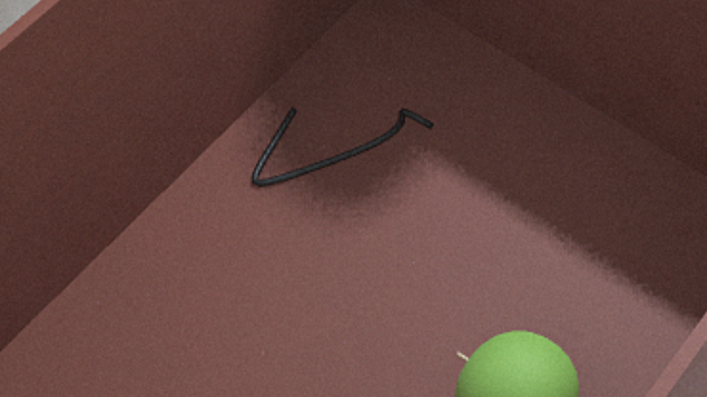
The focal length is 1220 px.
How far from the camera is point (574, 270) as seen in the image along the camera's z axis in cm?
83.2

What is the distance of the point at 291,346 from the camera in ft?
2.70

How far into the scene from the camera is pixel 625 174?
866 mm

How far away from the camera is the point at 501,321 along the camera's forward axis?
817mm

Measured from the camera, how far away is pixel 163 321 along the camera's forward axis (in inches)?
33.14

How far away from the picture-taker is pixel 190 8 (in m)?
0.80
